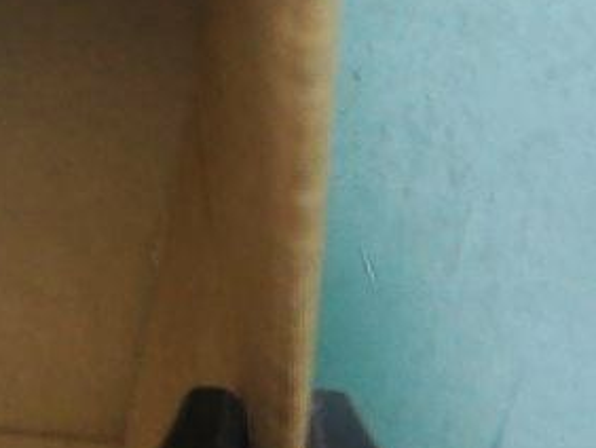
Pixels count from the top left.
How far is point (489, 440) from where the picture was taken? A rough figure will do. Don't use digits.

Twenty-four centimetres.

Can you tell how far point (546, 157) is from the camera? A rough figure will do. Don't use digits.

Twenty-six centimetres.

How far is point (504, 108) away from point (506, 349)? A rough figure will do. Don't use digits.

Six centimetres.

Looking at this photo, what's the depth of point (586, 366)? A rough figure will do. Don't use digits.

Twenty-five centimetres.

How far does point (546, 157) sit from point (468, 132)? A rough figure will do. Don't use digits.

Two centimetres.

